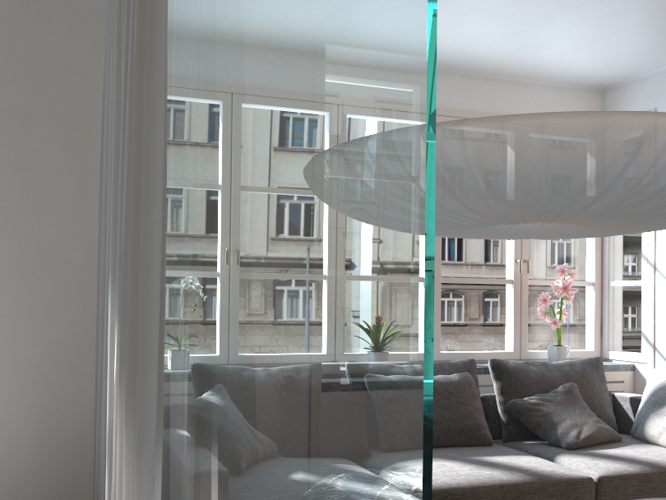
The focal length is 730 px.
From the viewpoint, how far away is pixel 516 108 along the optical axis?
5199 millimetres

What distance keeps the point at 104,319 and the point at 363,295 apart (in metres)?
2.19

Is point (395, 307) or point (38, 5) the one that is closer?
point (395, 307)

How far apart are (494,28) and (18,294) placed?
9.69ft

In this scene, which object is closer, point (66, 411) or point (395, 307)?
point (395, 307)

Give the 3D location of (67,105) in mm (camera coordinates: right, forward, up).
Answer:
(-1175, 3220, 636)

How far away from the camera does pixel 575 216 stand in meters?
2.04

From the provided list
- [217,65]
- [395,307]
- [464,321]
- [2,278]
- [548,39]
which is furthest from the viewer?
[464,321]

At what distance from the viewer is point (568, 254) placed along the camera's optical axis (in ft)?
171

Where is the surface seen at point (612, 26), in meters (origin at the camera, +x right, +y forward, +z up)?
(1.58, 4.25, 1.26)

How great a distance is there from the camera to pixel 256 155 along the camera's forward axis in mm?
1085

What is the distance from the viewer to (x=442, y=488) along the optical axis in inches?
124

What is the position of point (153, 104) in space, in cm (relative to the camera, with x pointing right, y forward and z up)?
(-39, 160, 32)

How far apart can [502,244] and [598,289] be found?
4877 centimetres

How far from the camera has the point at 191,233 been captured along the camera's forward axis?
1611mm

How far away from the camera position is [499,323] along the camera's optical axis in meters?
52.2

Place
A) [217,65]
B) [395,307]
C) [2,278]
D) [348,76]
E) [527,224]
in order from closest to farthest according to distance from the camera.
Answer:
1. [395,307]
2. [348,76]
3. [217,65]
4. [527,224]
5. [2,278]

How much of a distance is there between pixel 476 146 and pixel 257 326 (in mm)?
911

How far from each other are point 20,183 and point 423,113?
2.92 metres

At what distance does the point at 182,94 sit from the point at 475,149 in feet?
2.35

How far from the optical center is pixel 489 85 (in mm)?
5131

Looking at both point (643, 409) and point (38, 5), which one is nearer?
point (38, 5)

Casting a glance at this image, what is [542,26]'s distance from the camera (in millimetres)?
4251
